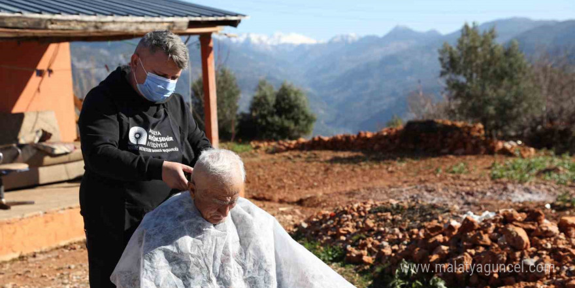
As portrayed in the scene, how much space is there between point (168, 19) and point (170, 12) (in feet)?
1.54

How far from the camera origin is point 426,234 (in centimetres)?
476

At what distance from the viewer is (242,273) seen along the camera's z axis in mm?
2236

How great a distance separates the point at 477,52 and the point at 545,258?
40.2 ft

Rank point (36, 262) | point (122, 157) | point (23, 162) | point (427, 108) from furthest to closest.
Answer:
point (427, 108) → point (23, 162) → point (36, 262) → point (122, 157)

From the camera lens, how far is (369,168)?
1129 centimetres

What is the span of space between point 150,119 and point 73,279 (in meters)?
3.13

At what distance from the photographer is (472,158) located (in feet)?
38.8

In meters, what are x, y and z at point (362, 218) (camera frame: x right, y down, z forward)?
(0.82, 0.82, 5.75)

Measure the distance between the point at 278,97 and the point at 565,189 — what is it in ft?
43.0

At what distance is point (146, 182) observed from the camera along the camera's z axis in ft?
7.40

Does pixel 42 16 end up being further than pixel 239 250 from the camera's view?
Yes

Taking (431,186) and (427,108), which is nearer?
(431,186)

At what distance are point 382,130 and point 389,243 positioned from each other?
10.1 meters

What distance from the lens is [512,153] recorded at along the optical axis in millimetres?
12109

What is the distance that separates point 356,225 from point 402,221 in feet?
1.59

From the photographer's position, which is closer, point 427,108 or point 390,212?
point 390,212

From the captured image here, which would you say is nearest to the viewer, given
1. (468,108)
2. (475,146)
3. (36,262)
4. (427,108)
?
(36,262)

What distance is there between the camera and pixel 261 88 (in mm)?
20125

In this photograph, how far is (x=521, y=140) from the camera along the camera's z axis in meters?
14.8

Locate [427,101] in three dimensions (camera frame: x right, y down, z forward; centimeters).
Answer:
(589, -181, 2202)

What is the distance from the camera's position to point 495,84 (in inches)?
590

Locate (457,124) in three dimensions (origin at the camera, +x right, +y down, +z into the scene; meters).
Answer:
(4.37, -0.50, 13.40)
